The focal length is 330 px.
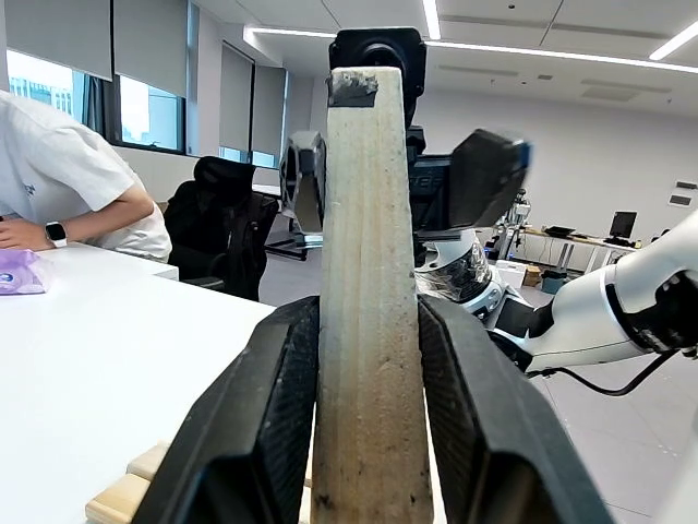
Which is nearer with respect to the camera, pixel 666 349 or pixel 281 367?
pixel 281 367

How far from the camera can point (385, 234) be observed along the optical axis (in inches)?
3.96

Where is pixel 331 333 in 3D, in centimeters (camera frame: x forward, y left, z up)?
(8.8, 0.7, -1.4)

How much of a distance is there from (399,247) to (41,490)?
36.9 centimetres

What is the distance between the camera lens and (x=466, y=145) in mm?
161

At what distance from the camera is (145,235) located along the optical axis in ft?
3.048

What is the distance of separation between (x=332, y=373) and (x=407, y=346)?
0.020m

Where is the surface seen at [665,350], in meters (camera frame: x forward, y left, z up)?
(0.258, -0.242, -0.054)

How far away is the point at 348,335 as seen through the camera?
3.43 inches

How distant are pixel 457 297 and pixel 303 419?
28.5 centimetres

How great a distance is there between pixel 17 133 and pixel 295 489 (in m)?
1.161

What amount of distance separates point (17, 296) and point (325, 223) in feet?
2.384

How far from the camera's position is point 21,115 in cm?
78.6

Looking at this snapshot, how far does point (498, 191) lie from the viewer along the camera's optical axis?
0.144 meters

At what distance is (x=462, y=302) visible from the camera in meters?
0.334

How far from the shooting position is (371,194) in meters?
0.107

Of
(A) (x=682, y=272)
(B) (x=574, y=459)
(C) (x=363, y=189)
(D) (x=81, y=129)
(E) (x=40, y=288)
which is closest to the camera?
(B) (x=574, y=459)

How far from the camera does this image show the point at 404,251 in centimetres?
9.8

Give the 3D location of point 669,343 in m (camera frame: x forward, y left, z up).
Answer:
(0.253, -0.240, -0.047)

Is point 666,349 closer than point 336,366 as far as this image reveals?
No

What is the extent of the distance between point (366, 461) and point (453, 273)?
0.848 ft

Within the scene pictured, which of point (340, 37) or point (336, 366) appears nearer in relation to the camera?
point (336, 366)

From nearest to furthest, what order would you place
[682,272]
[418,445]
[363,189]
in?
[418,445]
[363,189]
[682,272]
